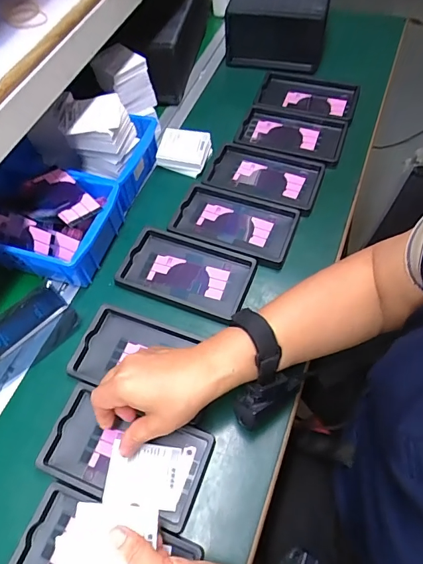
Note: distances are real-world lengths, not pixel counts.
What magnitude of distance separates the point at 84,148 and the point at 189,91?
30.8 cm

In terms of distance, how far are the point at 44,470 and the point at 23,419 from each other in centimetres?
6.3

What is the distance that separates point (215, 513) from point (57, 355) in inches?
9.46

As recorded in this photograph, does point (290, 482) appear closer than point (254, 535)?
No

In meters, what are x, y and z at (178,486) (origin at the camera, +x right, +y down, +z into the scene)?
(-0.032, 0.199, 0.404)

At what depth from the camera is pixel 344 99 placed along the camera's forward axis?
0.672 m

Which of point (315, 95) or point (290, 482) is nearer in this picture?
point (290, 482)

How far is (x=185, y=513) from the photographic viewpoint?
1.285 ft

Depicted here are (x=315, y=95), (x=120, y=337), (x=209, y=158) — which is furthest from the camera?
(x=315, y=95)

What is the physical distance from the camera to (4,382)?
0.470m

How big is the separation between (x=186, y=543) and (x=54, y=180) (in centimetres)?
44.2

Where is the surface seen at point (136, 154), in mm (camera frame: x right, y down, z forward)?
(-108, -183, 596)

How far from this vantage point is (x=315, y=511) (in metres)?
0.503

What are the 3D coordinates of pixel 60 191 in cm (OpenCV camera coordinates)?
(-19.2, -11.5, 52.8)

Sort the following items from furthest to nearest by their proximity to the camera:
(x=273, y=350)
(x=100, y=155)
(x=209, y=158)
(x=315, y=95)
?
(x=315, y=95) > (x=209, y=158) > (x=100, y=155) > (x=273, y=350)

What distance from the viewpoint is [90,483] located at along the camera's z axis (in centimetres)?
40.8

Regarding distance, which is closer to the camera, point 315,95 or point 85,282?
point 85,282

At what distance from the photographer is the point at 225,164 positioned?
2.082ft

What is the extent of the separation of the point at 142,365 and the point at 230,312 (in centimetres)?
15.0

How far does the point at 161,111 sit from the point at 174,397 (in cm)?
52.0

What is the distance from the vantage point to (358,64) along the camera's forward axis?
73.9 cm

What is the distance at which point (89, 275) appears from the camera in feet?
1.699

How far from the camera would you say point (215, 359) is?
37.1cm
